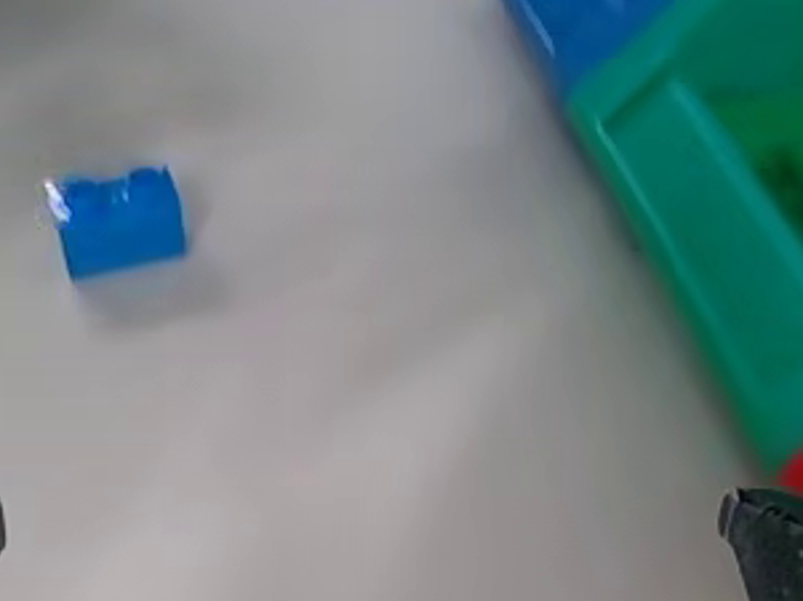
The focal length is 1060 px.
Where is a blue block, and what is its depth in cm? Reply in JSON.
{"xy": [121, 225], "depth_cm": 26.4}
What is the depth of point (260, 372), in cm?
26.3
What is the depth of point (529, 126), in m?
0.325
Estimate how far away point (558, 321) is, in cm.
27.3
